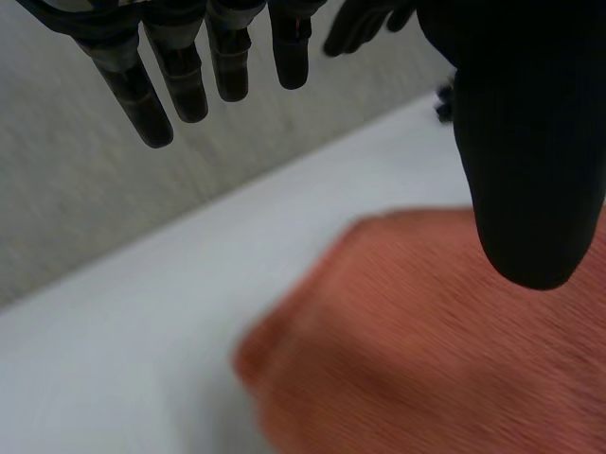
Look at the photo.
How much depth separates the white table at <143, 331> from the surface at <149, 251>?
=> Close to 8.4in.
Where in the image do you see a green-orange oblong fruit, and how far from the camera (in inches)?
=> No green-orange oblong fruit in view, so I can't say.
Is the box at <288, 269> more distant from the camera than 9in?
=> I don't see any box in this image.
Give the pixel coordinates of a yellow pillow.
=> I don't see the yellow pillow anywhere in the frame.
